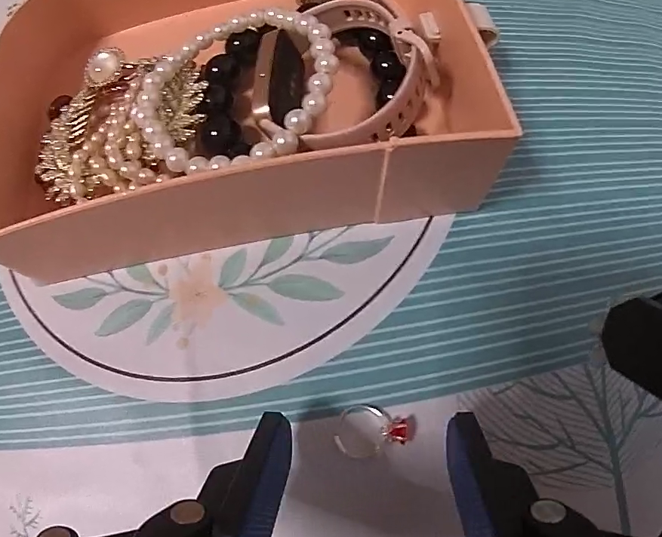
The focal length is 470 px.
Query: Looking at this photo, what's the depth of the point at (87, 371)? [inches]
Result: 5.7 inches
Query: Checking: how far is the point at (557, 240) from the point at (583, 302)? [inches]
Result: 0.9 inches
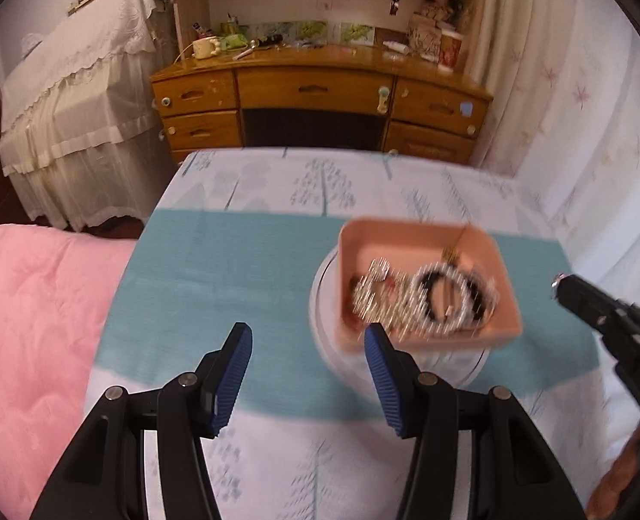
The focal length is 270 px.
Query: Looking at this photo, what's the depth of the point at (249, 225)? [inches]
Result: 12.2 inches
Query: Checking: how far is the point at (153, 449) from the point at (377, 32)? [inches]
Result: 58.8 inches
